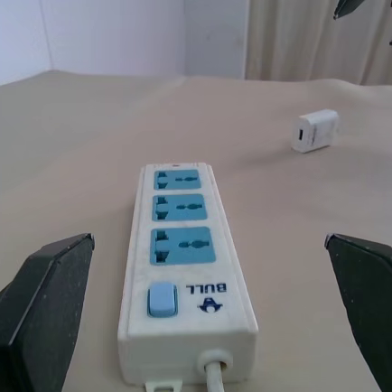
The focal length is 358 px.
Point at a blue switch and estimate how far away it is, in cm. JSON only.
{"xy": [160, 299], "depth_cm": 14.7}
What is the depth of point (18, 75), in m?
0.79
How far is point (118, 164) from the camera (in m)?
0.37
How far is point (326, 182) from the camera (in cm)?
31.8
